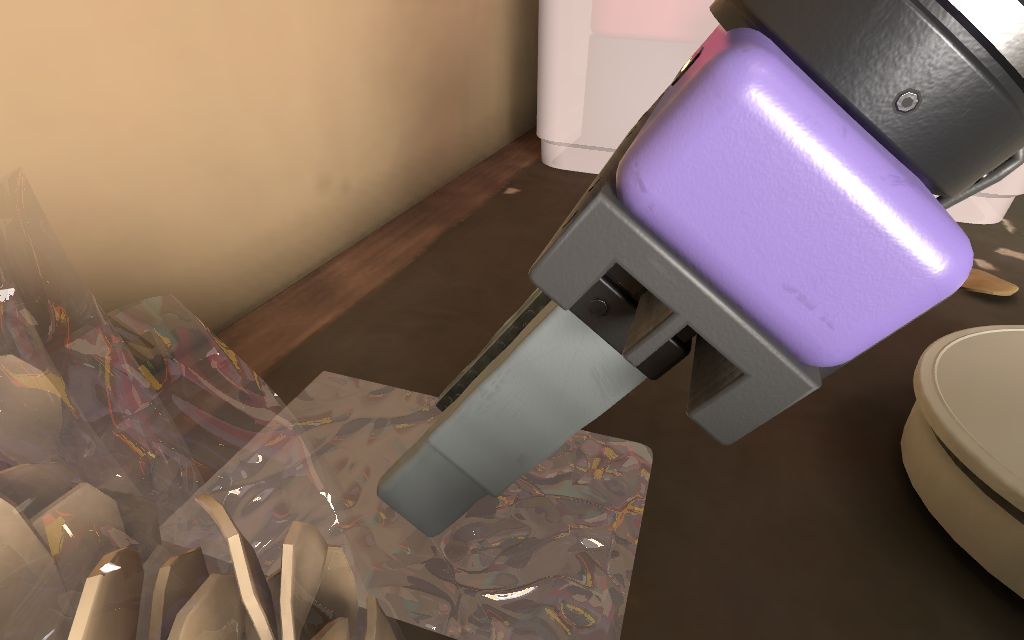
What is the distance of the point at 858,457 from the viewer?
24.1cm

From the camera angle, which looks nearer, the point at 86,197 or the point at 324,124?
the point at 86,197

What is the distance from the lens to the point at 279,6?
31.0 centimetres

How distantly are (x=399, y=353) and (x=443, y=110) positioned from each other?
0.279 meters

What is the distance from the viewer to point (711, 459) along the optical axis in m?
0.238

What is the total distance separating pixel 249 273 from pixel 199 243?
3.9cm

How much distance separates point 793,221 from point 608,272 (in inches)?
1.69

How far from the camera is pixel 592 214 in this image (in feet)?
0.309

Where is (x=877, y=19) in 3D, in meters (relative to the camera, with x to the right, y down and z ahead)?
(0.055, -0.045, 0.092)

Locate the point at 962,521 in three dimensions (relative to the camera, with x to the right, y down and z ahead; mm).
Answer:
(143, 64, 195)

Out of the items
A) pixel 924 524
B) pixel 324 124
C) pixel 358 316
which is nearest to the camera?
pixel 924 524

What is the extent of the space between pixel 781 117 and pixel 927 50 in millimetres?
32

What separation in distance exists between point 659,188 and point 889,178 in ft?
0.097

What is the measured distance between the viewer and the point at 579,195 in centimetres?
50.6

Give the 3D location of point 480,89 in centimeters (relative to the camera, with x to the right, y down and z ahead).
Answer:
(-2.9, -21.1, 56.4)

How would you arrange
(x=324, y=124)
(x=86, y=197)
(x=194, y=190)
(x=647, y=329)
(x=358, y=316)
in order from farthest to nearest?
(x=324, y=124)
(x=358, y=316)
(x=194, y=190)
(x=86, y=197)
(x=647, y=329)

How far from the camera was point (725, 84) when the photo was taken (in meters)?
0.080

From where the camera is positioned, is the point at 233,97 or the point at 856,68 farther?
the point at 233,97

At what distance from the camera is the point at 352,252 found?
395mm

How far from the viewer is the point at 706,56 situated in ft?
0.312

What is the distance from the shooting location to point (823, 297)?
0.089 m

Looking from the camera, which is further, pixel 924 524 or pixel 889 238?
pixel 924 524

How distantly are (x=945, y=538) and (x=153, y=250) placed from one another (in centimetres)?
32.6
